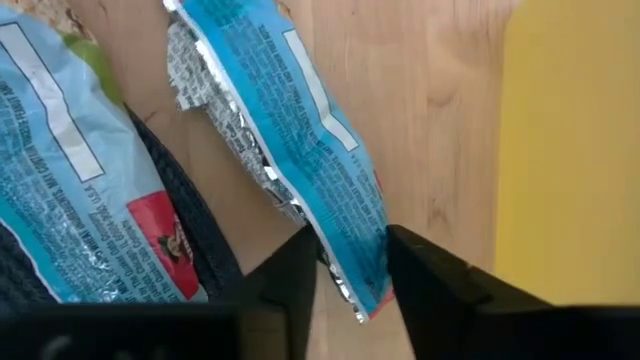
- How much distance separates the camera from the blue bar at [301, 120], in cm? Reply in plain English.
- Looking through the camera, the blue bar at [301, 120] is about 9.2 cm away.
- Tell me if pixel [253, 297] is farther away than pixel [404, 183]. (yes/no)
- no
- how far away is pixel [44, 217] from the camera in this shot
Measure in cm. Reply in plain English.
- Judging by eye, pixel [44, 217] is 7.6 cm from the camera.
- Please report the distance between the lens and pixel [374, 211]. Measure in cm. Reply in plain English.
- Judging by eye, pixel [374, 211] is 9.8 cm from the camera.
- how about pixel [506, 139], is it farther than 9 cm from the camera
(yes/no)
- yes
- How far from the camera would you say pixel [249, 73] is, in cm? Reply in plain English.
- The z-distance from the camera to pixel [249, 73] is 8.5 cm.
